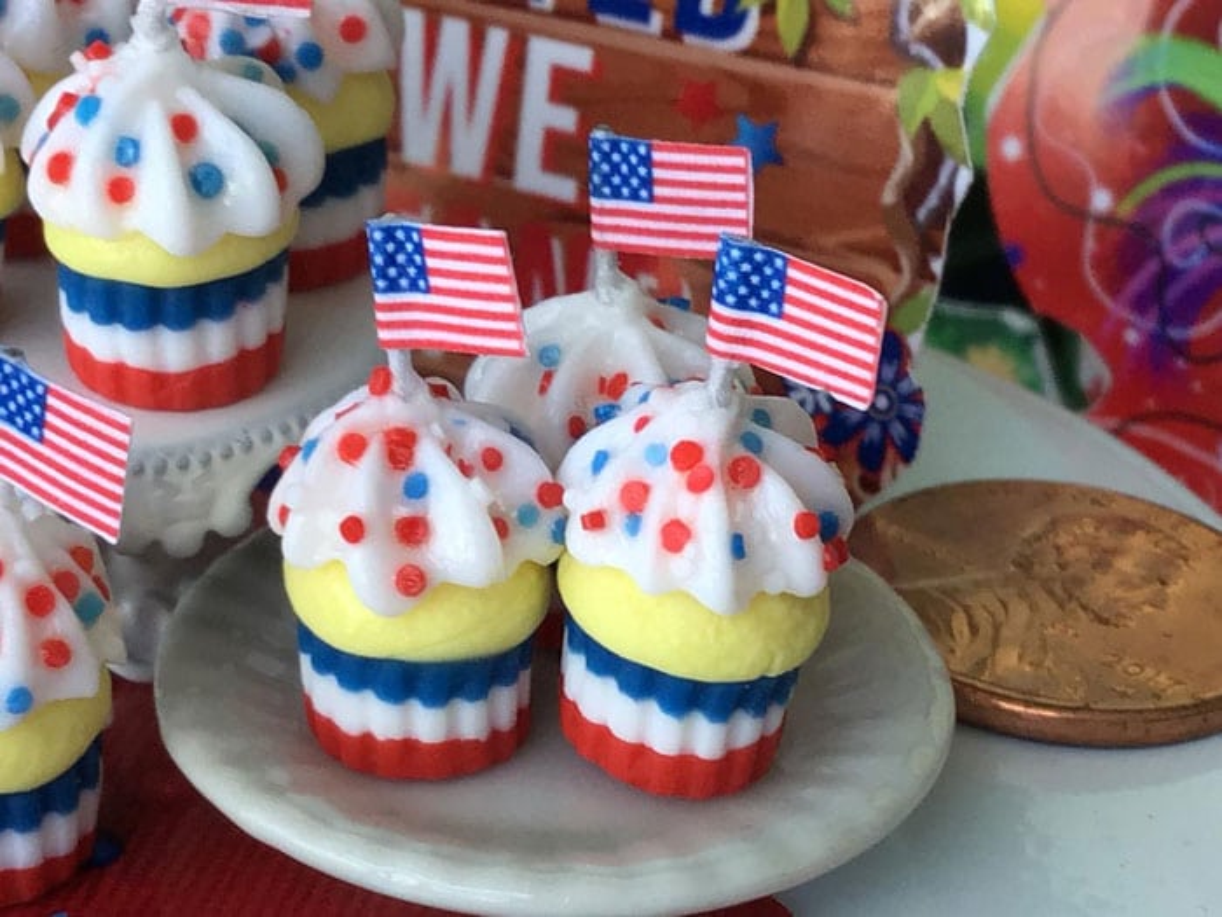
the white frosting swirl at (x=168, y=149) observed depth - 10.0 cm
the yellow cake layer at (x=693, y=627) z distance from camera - 9.6 cm
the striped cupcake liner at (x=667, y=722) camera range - 10.0 cm
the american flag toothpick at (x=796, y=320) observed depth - 9.3 cm
